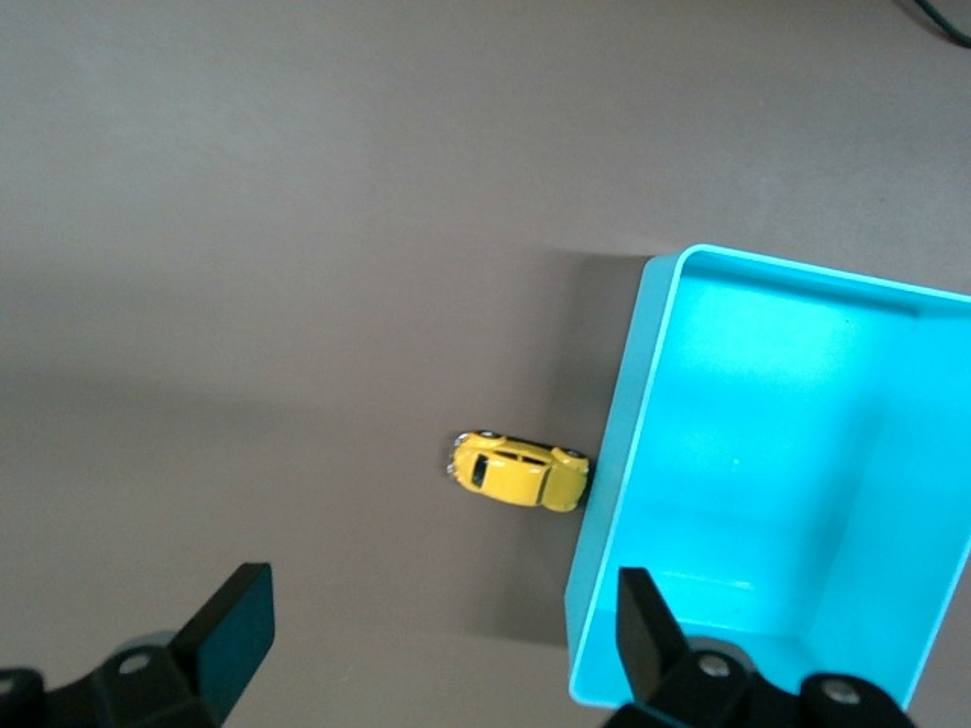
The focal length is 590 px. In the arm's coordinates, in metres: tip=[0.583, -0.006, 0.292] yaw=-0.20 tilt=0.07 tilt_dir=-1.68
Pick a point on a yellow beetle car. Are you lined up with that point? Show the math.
Yellow beetle car: pixel (513, 470)
Going straight down, the gripper lands at: (468, 370)
Gap right in the image ≈ 0.033 m
Gap up in the image ≈ -0.072 m
Image right, in the arm's axes = (cos(yaw), sin(yaw)) = (cos(-0.20), sin(-0.20)) = (0.980, -0.199)
Image up, in the arm's axes = (-sin(yaw), cos(yaw)) = (0.199, 0.980)
Move = gap right * image right + gap up * image up = 0.033 * (0.980, -0.199) + (-0.072) * (0.199, 0.980) = (0.018, -0.077) m
New position = tip + move = (0.583, -0.006) + (0.018, -0.077) = (0.601, -0.083) m
Distance to move = sqrt(0.018^2 + (-0.077)^2) = 0.079 m
Lined up (within 0.02 m)? 0.079 >= 0.02, so no
